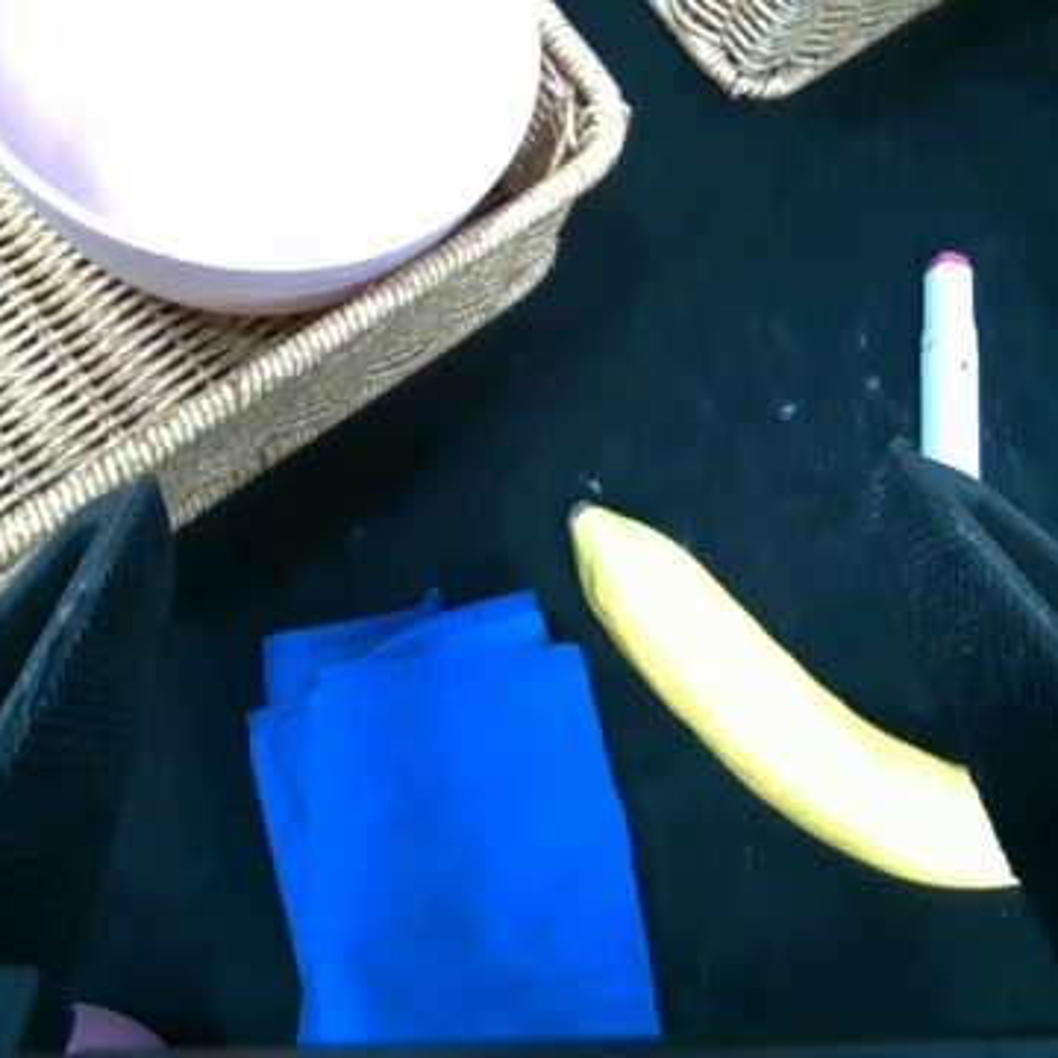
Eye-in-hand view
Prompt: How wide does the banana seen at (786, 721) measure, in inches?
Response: Approx. 1.4 in

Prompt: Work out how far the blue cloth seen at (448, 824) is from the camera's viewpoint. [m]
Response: Approx. 0.233 m

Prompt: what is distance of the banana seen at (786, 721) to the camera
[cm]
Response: Approx. 26.6 cm

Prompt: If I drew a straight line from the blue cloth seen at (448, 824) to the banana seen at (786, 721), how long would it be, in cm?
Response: Approx. 10.3 cm

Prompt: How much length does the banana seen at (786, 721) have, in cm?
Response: Approx. 15.1 cm

